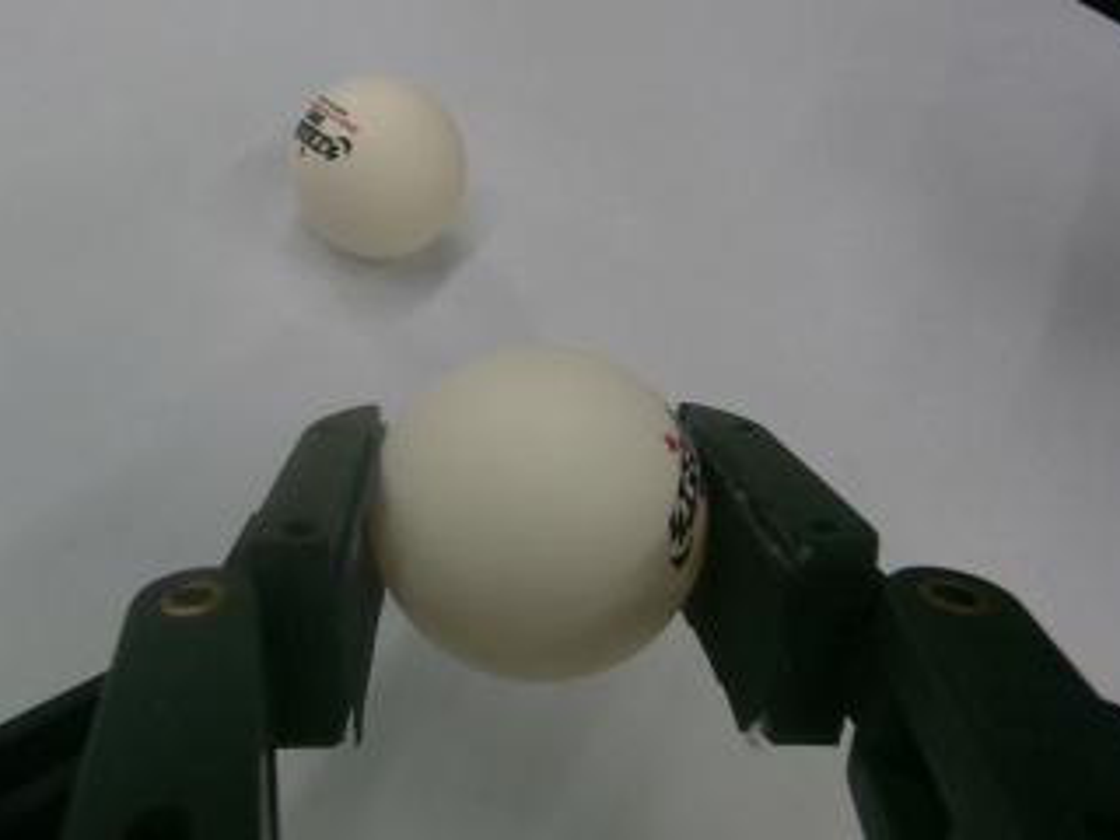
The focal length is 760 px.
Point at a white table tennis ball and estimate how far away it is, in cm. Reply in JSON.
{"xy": [540, 512], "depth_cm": 6.7}
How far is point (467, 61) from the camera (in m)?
0.23
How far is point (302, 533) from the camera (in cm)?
6.8
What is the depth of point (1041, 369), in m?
0.22
